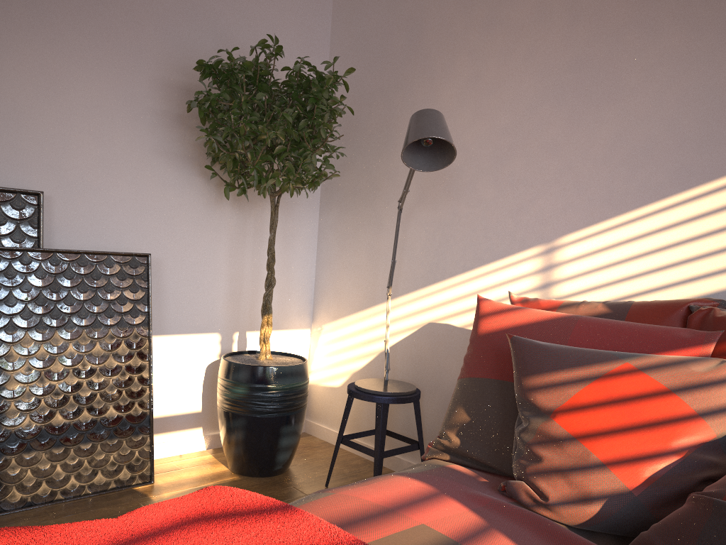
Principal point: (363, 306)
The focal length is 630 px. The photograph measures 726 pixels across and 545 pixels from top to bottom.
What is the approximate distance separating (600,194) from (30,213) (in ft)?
7.34

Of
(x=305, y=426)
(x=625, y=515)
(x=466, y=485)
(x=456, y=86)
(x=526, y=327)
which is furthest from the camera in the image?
(x=305, y=426)

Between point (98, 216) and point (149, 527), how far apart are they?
200 cm

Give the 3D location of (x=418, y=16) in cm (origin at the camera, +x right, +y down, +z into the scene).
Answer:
(27, -140, 303)

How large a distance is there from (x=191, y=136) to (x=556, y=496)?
2400mm

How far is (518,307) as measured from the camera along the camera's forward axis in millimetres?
2049

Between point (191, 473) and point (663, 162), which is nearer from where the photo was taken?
point (663, 162)

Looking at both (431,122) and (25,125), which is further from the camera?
(25,125)

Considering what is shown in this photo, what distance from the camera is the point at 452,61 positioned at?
2.88 m

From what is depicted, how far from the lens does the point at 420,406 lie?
3.05 metres

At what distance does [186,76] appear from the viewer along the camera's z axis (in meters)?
2.99

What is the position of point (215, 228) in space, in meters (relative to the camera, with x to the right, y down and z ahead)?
(-0.75, -0.40, 3.18)

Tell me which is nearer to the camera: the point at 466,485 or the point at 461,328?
the point at 466,485

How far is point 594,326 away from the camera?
1878 mm

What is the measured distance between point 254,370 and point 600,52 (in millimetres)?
1918

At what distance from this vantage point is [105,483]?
8.72 ft

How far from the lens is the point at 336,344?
352cm

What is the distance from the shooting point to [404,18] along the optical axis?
3.10 m

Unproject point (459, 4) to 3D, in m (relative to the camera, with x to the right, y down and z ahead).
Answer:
(0.44, -1.37, 2.85)

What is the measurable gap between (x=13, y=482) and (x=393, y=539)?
188cm

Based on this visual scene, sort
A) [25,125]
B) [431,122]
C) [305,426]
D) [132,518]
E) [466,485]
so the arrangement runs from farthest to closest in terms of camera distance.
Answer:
[305,426], [25,125], [431,122], [466,485], [132,518]

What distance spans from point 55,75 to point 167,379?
56.7 inches

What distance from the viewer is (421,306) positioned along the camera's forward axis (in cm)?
304
